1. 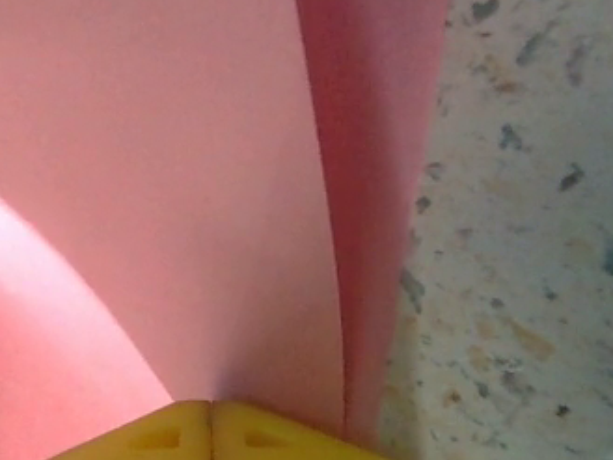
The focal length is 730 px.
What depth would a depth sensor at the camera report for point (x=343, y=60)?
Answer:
7.4 cm
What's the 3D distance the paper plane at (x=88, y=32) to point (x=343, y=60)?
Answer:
3.9 cm
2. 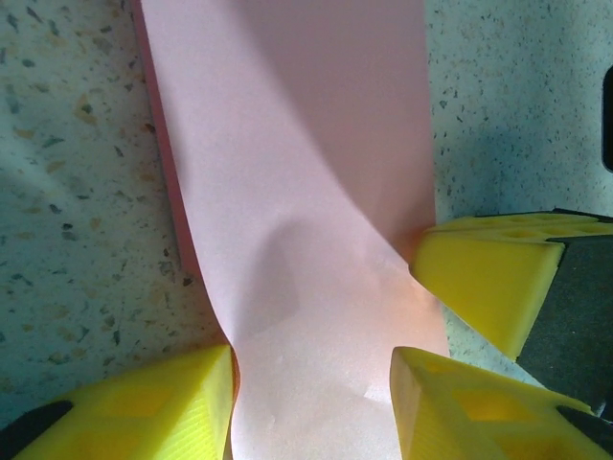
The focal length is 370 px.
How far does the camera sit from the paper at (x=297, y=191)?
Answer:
10.9 cm
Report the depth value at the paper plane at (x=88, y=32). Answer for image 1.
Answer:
9.3 cm
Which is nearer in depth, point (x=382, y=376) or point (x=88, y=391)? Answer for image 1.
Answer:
point (x=382, y=376)
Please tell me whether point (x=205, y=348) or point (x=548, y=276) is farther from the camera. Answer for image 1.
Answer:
point (x=205, y=348)
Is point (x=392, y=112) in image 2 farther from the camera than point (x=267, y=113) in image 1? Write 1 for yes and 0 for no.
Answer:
1
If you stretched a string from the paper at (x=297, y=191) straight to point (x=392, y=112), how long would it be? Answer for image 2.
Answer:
4.9 cm
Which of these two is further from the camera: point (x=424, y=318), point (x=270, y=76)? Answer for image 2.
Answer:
point (x=424, y=318)
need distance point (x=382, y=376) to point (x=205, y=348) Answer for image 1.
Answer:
2.5 cm
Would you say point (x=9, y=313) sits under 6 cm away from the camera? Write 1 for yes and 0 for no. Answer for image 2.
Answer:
0
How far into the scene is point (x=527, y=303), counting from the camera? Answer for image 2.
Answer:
10.0 cm
